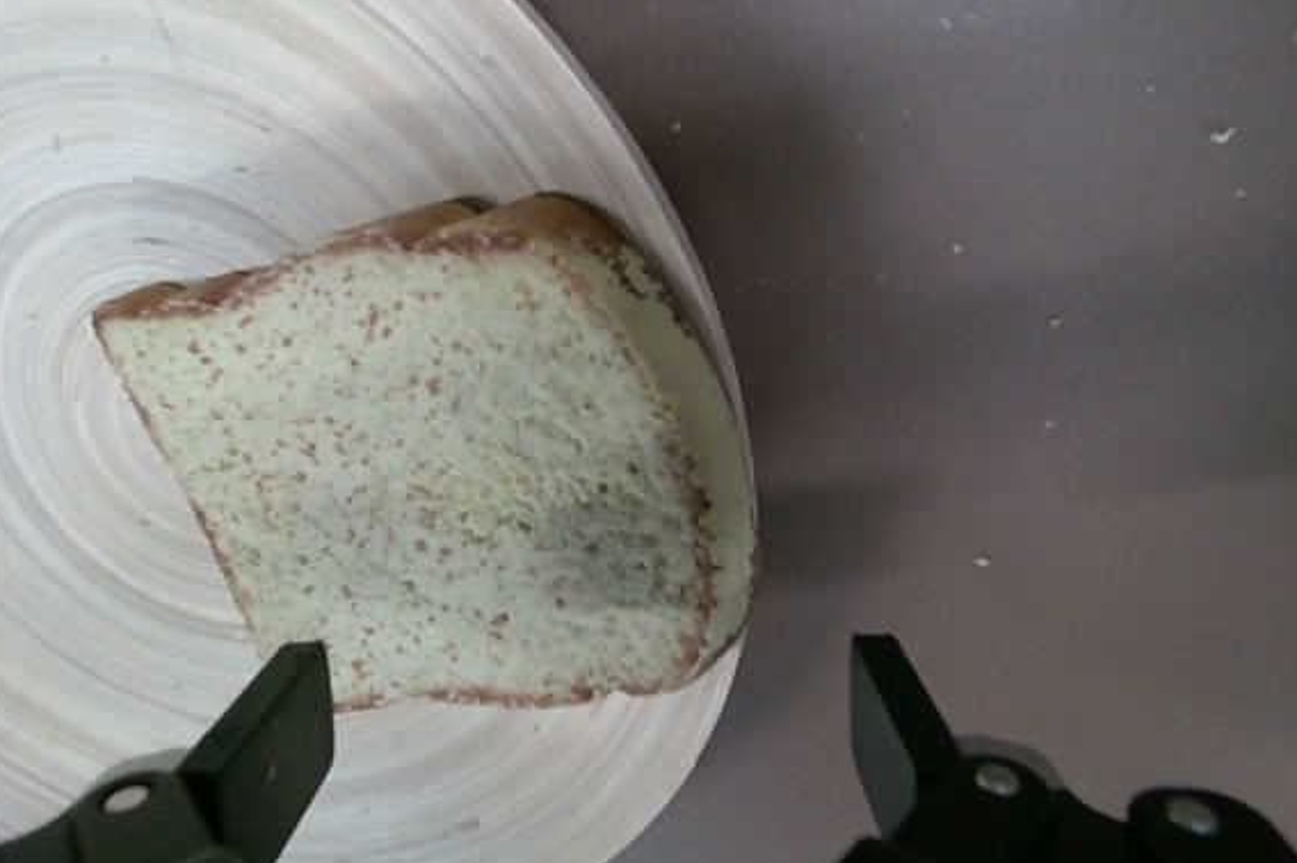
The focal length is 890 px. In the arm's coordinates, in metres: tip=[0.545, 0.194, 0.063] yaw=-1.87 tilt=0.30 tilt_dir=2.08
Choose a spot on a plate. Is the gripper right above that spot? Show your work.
Plate: at (204, 53)
Spot straight below the gripper: (610, 605)
Error right in the image ≈ -0.092 m
Error up in the image ≈ 0.106 m
Image right, in the arm's axes = (cos(yaw), sin(yaw)) = (cos(-1.87), sin(-1.87)) = (-0.295, -0.956)
Image up, in the arm's axes = (-sin(yaw), cos(yaw)) = (0.956, -0.295)
Move = error right × image right + error up × image up = -0.092 × (-0.295, -0.956) + 0.106 × (0.956, -0.295) = (0.128, 0.057) m
Target = tip + move = (0.545, 0.194) + (0.128, 0.057) = (0.673, 0.251) m
Length of the move = √(0.128² + 0.057²) = 0.140 m
Lined up (within 0.02 m)? 0.140 ≥ 0.02, so no
